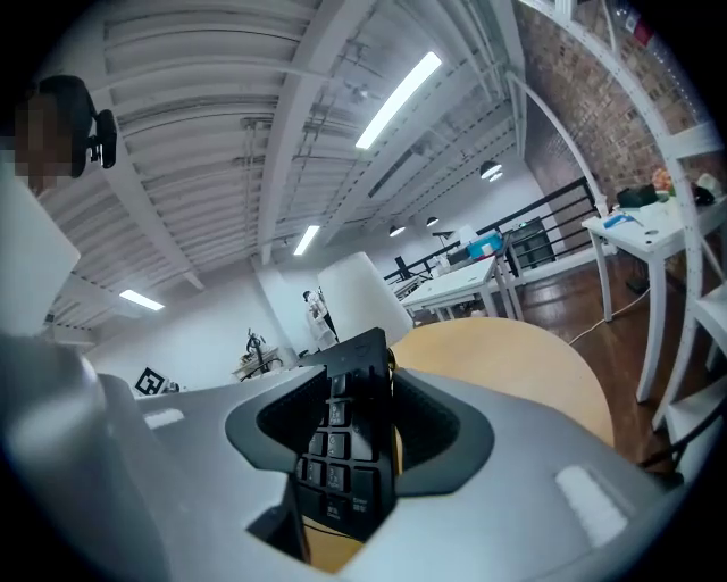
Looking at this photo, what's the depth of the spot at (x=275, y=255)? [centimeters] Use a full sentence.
In camera coordinates, the spot at (x=275, y=255) has a depth of 443.4 cm.
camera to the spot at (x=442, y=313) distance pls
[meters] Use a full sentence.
From the viewpoint of this photo, the spot at (x=442, y=313) is 1.848 m away.
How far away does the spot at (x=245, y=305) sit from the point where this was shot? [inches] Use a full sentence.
From where the picture was taken, the spot at (x=245, y=305) is about 149.7 in away.
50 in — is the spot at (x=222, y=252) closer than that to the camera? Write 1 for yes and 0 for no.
0
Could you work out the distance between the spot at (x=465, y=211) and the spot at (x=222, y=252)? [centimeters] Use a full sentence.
Going straight from the spot at (x=465, y=211) to the spot at (x=222, y=252) covers 669.6 cm.
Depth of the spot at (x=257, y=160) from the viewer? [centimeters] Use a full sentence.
The spot at (x=257, y=160) sits 168.1 cm from the camera.
